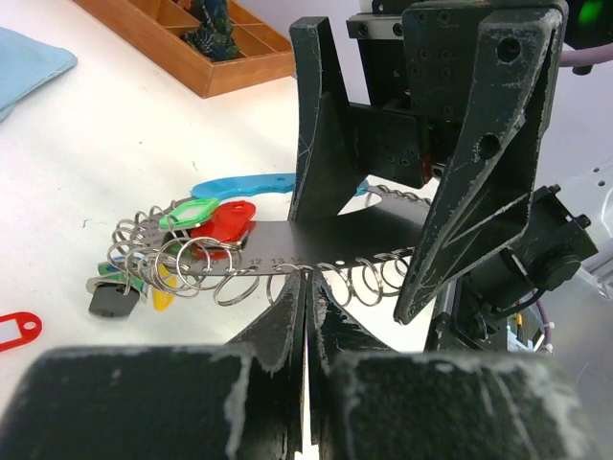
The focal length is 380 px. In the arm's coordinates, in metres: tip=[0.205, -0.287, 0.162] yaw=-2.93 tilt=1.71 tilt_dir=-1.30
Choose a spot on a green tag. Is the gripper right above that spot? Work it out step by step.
Green tag: at (192, 213)
Where the gripper would land: (211, 419)
Offset right in the picture ≈ -0.050 m
Offset up in the picture ≈ 0.036 m
Picture right, in the arm's axes = (cos(yaw), sin(yaw)) = (cos(-2.93), sin(-2.93)) = (-0.978, -0.210)
Picture up, in the arm's axes = (-sin(yaw), cos(yaw)) = (0.210, -0.978)
Move = offset right × picture right + offset up × picture up = -0.050 × (-0.978, -0.210) + 0.036 × (0.210, -0.978) = (0.056, -0.025) m
New position = tip + move = (0.205, -0.287) + (0.056, -0.025) = (0.261, -0.312) m
Length of the move = √(0.056² + (-0.025)²) = 0.061 m
Lined up (within 0.02 m)? 0.061 ≥ 0.02, so no
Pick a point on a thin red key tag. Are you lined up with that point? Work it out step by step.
Thin red key tag: at (22, 326)
Where the gripper would land: (211, 419)
Offset right in the picture ≈ -0.126 m
Offset up in the picture ≈ 0.033 m
Picture right, in the arm's axes = (cos(yaw), sin(yaw)) = (cos(-2.93), sin(-2.93)) = (-0.978, -0.210)
Picture up, in the arm's axes = (-sin(yaw), cos(yaw)) = (0.210, -0.978)
Move = offset right × picture right + offset up × picture up = -0.126 × (-0.978, -0.210) + 0.033 × (0.210, -0.978) = (0.130, -0.006) m
New position = tip + move = (0.205, -0.287) + (0.130, -0.006) = (0.335, -0.293) m
Length of the move = √(0.130² + (-0.006)²) = 0.130 m
Lined up (within 0.02 m)? 0.130 ≥ 0.02, so no
